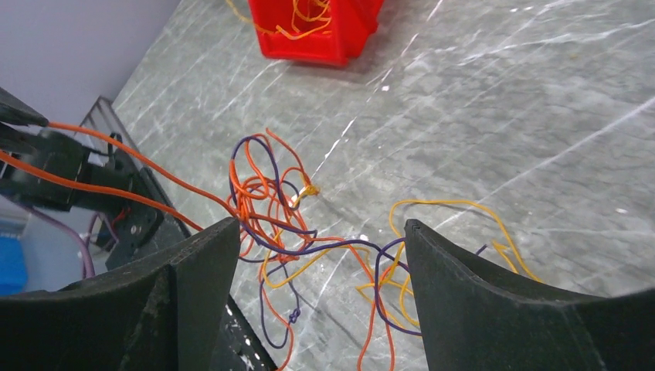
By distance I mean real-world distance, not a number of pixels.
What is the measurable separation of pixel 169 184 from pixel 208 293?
38.7 centimetres

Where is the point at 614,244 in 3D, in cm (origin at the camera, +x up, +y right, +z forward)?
(-3.6, 16.8, 19.8)

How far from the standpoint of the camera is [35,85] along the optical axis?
58.8 cm

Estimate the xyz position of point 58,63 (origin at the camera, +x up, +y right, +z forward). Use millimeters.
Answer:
(214, -489, 589)

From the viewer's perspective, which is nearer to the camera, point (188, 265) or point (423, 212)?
point (188, 265)

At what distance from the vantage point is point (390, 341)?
245 millimetres

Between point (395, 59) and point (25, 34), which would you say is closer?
point (395, 59)

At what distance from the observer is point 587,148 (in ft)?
0.722

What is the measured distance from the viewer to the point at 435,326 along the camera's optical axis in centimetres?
10.4

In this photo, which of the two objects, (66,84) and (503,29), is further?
(66,84)

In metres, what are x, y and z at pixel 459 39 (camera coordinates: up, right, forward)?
(0.127, 0.112, 0.295)

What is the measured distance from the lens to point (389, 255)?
0.266m

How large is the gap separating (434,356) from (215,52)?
0.510 m

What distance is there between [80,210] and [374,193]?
1.714ft

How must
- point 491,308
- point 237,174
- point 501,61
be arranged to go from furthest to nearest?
point 237,174, point 501,61, point 491,308

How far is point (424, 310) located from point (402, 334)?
0.143 meters

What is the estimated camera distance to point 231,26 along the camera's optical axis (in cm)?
49.8

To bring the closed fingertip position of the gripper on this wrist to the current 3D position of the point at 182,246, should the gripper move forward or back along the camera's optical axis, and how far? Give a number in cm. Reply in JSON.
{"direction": "back", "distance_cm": 4.2}

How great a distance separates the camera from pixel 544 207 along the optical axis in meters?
0.222

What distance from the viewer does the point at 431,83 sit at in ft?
0.969

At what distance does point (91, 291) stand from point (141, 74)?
65.6 cm

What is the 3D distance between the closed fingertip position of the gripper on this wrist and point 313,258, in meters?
0.159

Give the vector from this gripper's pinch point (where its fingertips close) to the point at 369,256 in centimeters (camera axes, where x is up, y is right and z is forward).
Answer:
(-4.1, 3.5, 12.5)

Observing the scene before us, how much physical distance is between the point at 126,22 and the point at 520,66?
67.3 cm

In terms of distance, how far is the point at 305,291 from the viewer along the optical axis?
29.5cm

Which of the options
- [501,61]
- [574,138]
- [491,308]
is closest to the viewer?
[491,308]

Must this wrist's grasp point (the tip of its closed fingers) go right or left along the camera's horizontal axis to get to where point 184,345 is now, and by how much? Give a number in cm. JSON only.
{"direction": "left", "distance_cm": 3.7}
